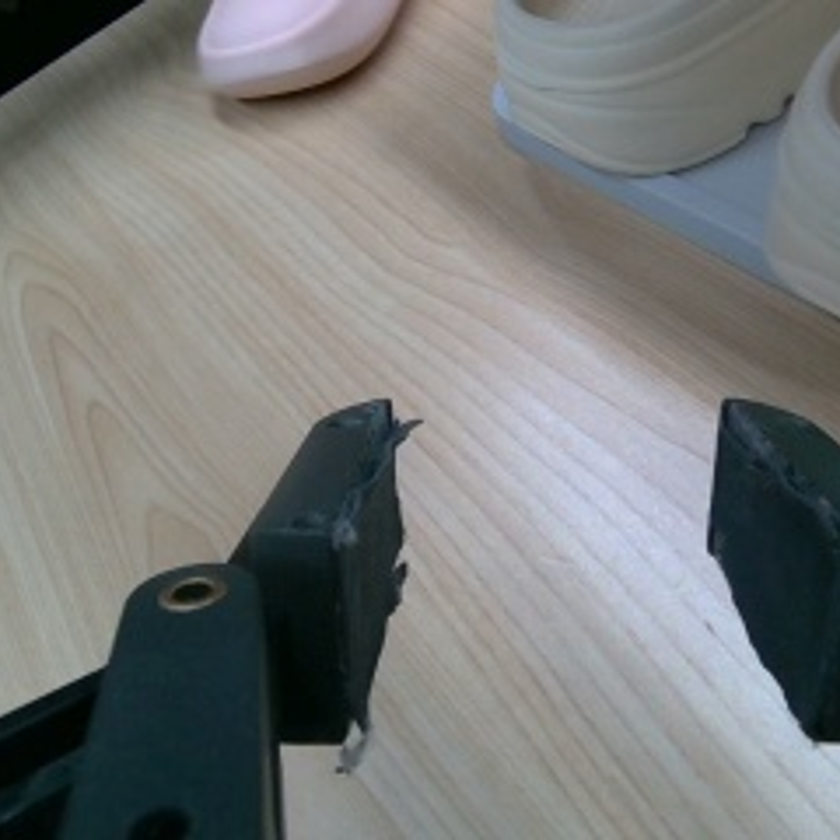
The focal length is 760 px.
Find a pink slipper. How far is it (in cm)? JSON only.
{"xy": [278, 43], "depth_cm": 32.1}
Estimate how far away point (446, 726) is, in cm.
17.9
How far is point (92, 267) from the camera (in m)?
0.313
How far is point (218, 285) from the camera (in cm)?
28.5
